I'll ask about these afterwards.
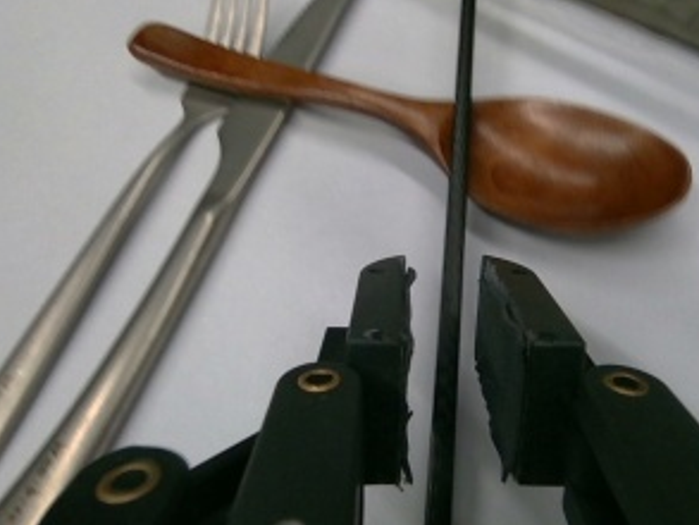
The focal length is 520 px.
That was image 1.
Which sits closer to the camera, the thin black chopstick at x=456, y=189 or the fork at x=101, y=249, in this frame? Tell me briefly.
The thin black chopstick is in front.
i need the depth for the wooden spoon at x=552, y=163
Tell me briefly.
13.3 cm from the camera.
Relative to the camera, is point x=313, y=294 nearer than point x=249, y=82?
Yes
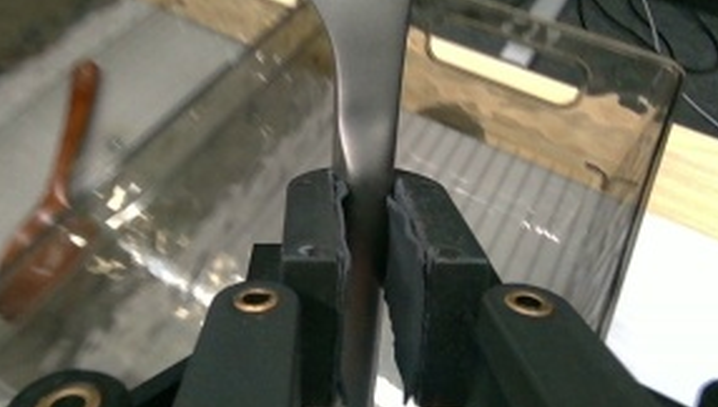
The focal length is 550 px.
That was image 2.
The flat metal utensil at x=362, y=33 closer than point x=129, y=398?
No
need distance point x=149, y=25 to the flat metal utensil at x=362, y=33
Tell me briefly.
Roughly 32.6 cm.
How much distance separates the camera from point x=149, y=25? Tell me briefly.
Around 36.4 cm.
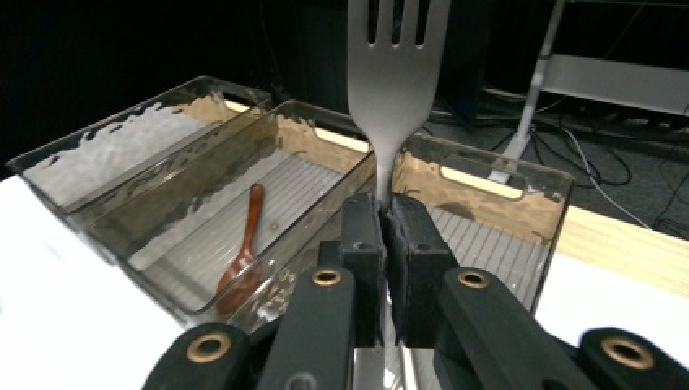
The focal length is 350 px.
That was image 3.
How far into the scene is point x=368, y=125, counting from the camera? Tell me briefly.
Somewhere near 10.0 cm.
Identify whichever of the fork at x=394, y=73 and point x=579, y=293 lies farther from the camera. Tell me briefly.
The farther one is point x=579, y=293.
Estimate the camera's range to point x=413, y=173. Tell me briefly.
I'd estimate 39.2 cm.
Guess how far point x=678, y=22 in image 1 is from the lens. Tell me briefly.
I'd estimate 15.3 cm.
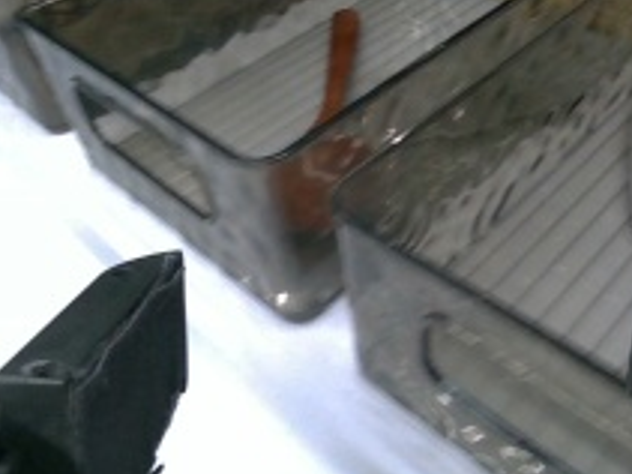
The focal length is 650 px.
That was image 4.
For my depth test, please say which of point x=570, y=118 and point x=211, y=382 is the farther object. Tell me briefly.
Point x=570, y=118 is further away.
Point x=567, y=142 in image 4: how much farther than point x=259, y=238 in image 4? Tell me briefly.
By about 6.8 cm.
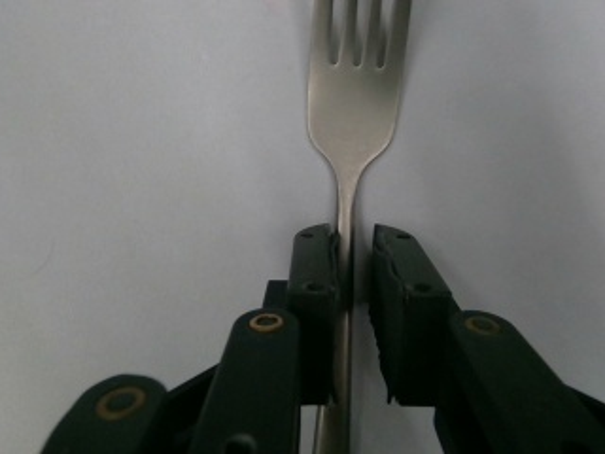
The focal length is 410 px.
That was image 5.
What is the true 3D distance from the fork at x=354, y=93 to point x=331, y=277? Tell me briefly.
About 4.9 cm.
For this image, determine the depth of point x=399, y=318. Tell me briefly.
Close to 7.1 cm.
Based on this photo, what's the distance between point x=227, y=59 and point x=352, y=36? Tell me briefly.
The distance is about 3.5 cm.
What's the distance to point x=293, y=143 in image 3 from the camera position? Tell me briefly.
Around 48.0 cm.
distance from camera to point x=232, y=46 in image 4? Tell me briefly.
Looks like 35.4 cm.
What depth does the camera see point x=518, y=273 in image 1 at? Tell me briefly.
About 9.0 cm.
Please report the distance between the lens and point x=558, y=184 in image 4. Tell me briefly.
Roughly 26.7 cm from the viewpoint.
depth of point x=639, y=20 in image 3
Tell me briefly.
Maybe 142.7 cm.
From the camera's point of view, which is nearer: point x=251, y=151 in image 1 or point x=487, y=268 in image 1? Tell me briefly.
That's point x=487, y=268 in image 1.
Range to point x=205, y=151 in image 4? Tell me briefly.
I'd say 19.4 cm.
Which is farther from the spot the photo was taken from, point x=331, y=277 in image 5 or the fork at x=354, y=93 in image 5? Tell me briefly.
My answer is the fork at x=354, y=93 in image 5.
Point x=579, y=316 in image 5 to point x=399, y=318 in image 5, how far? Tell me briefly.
roughly 7.1 cm
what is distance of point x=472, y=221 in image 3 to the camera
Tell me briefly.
36.5 cm or so.
